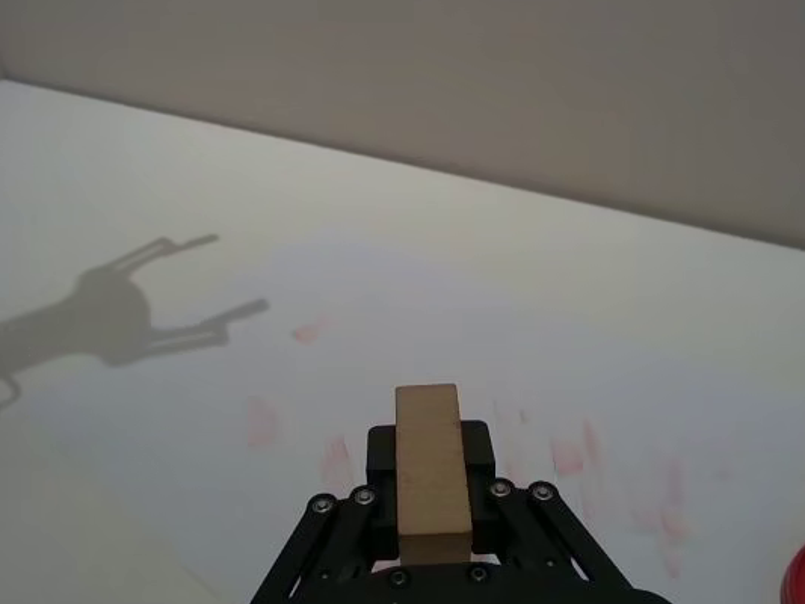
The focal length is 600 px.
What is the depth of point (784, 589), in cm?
19.3
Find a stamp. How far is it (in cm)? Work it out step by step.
Pixel: (429, 474)
Opposite edges: (396, 476), (467, 473)
Size in pixels = √((467 - 396)² + (476 - 473)²) = 71 px
Physical size ≈ 1.7 cm
Distance = focal length · physical size / size in pixels = 600 · 1.7 / 71 = 14.4 cm
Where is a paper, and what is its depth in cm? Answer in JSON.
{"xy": [429, 305], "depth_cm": 32.2}
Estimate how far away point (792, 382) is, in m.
0.270
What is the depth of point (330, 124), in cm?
49.7
